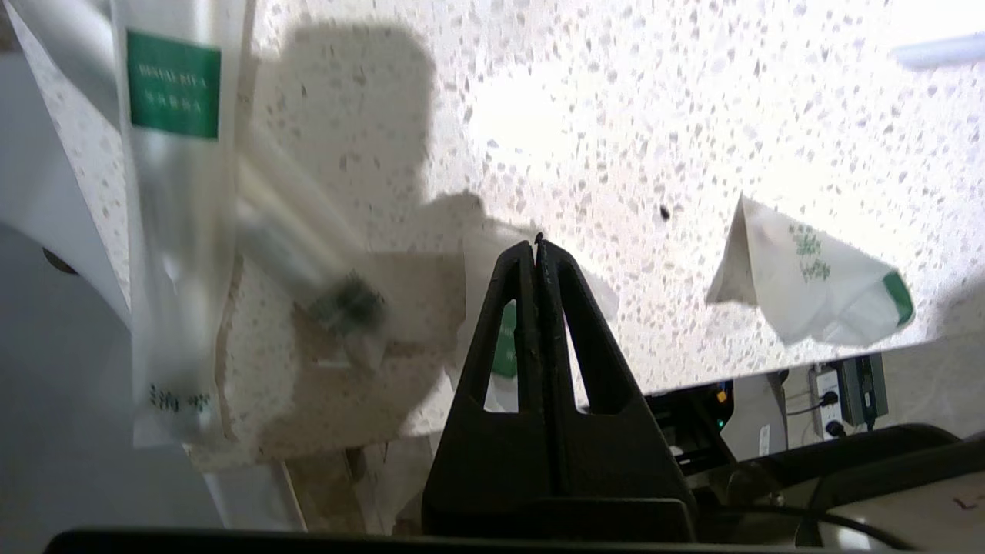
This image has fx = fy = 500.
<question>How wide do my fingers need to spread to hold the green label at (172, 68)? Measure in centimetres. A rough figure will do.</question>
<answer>3</answer>
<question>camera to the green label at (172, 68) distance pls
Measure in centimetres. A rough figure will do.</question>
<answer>15</answer>
